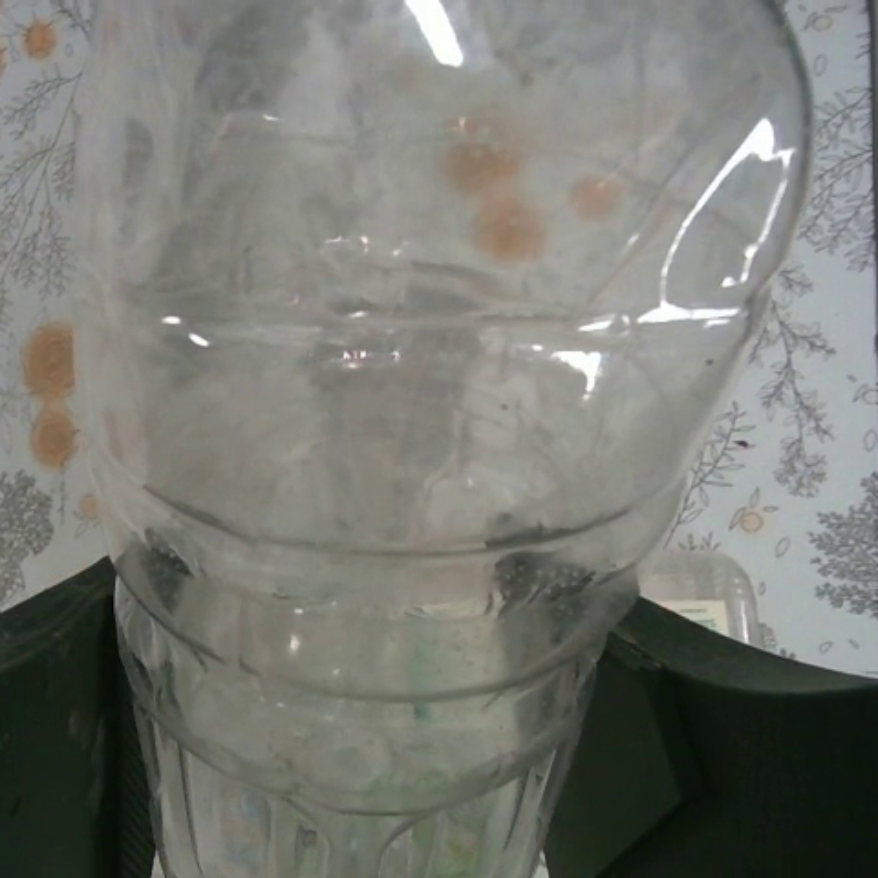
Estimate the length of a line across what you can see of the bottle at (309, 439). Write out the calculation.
True size ≈ 28.5 cm
Opposite edges: (85, 439), (699, 439)
Size in the image = 699 - 85 = 614 px
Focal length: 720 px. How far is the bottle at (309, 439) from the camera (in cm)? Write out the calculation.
Distance from the camera = focal length * true size / size in the image = 720 * 28.5 / 614 = 33.4 cm
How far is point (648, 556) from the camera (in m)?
0.297
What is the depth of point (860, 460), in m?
0.270
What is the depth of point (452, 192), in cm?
31.3
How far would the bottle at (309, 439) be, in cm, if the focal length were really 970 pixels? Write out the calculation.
Distance from the camera = focal length * true size / size in the image = 970 * 28.5 / 614 = 45.0 cm
